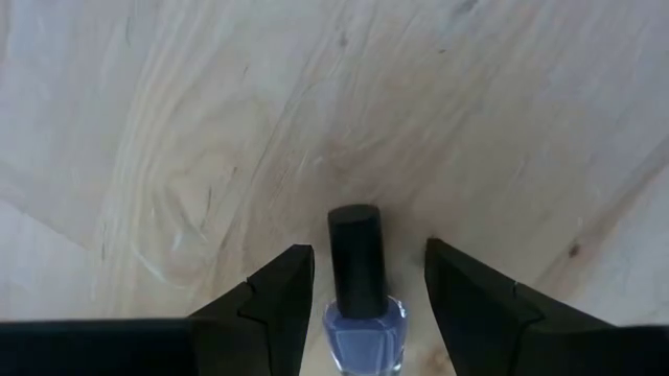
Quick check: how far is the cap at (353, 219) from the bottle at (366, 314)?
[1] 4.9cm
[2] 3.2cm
[2] 3.2cm
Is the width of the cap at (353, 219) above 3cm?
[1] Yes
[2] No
[2] No
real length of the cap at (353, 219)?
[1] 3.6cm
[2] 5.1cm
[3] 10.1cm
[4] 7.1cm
[1] 3.6cm
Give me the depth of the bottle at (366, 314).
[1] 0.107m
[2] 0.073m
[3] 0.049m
[1] 0.107m
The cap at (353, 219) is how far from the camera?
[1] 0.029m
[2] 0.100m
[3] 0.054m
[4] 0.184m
[2] 0.100m
